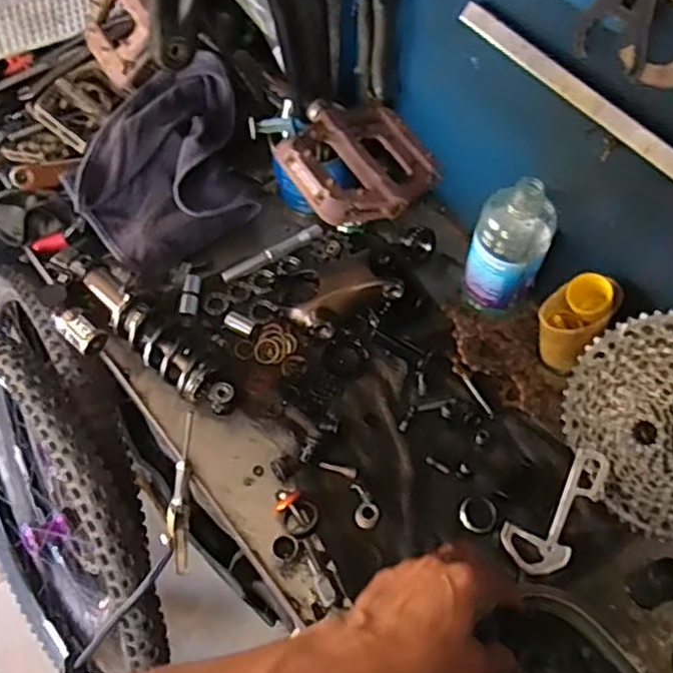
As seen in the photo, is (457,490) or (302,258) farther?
(302,258)

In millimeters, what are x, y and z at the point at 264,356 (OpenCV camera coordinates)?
(-76, 21, 701)

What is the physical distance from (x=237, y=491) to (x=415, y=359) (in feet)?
0.744

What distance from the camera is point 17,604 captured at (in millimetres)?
1325

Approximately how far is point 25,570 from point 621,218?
4.123 ft

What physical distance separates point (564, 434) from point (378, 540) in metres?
0.214

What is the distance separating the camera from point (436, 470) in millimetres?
633

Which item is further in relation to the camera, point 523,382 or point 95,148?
point 95,148

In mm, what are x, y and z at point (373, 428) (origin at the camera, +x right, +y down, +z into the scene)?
(37, 92, 662)

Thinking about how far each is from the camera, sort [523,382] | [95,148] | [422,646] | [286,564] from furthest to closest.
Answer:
[95,148], [523,382], [286,564], [422,646]

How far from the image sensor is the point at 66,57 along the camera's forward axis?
2.632 ft

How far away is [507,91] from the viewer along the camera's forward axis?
0.626 m

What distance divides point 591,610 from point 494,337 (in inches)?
10.79

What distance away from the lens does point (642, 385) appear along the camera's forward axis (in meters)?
0.571

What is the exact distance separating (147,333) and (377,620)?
0.362 meters

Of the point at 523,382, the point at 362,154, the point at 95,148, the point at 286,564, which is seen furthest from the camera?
the point at 95,148

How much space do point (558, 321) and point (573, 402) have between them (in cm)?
8.0

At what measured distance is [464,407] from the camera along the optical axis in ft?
2.196

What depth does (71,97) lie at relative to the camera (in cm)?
76.5

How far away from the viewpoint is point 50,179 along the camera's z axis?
2.511ft

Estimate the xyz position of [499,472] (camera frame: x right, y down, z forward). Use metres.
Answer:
(0.155, 0.129, 0.626)

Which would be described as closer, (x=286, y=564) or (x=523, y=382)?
(x=286, y=564)

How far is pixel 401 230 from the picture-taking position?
2.566ft
